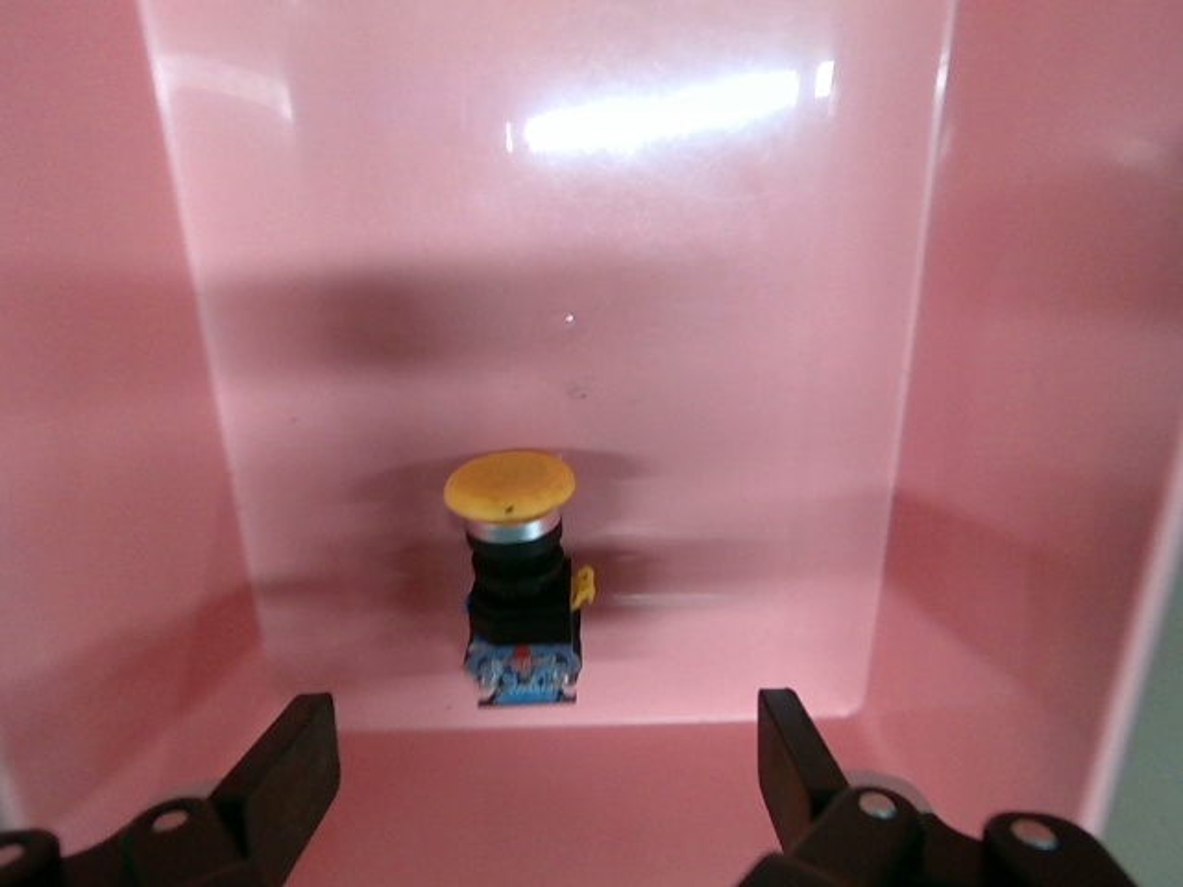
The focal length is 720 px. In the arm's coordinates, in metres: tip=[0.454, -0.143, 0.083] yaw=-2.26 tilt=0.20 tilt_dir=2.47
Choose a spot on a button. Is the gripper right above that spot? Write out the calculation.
Button: at (516, 584)
Where the gripper would land: (557, 576)
Error right in the picture ≈ -0.012 m
Error up in the picture ≈ 0.000 m
Picture right, in the arm's axes = (cos(yaw), sin(yaw)) = (cos(-2.26), sin(-2.26)) = (-0.636, -0.772)
Picture up, in the arm's axes = (-sin(yaw), cos(yaw)) = (0.772, -0.636)
Move = error right × picture right + error up × picture up = -0.012 × (-0.636, -0.772) + 0.000 × (0.772, -0.636) = (0.008, 0.009) m
Target = tip + move = (0.454, -0.143) + (0.008, 0.009) = (0.462, -0.134) m
Distance to move = √(0.008² + 0.009²) = 0.012 m
Lined up (within 0.02 m)? 0.012 < 0.02, so yes
